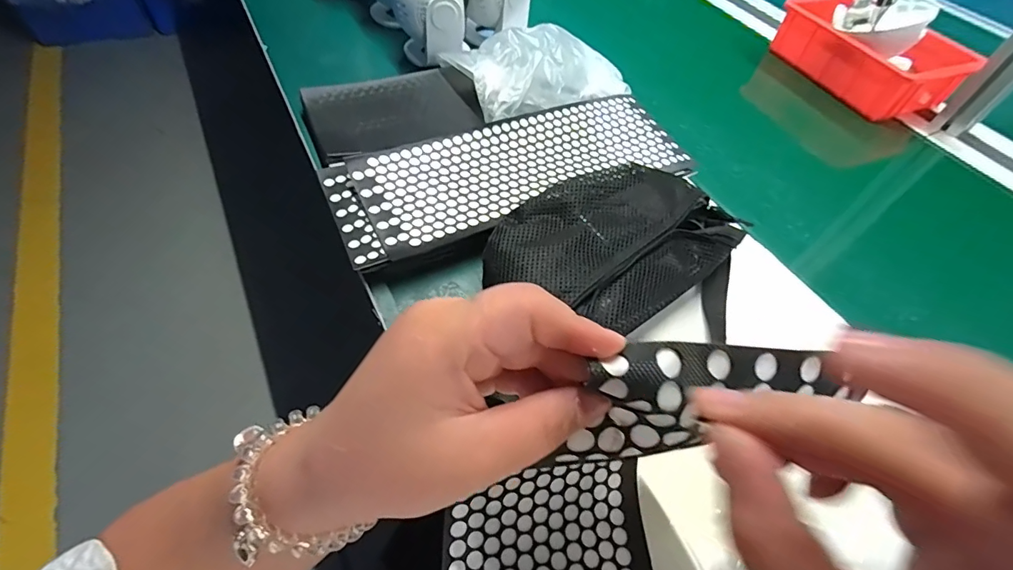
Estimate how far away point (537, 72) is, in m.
0.53
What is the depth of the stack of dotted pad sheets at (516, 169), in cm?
48.4
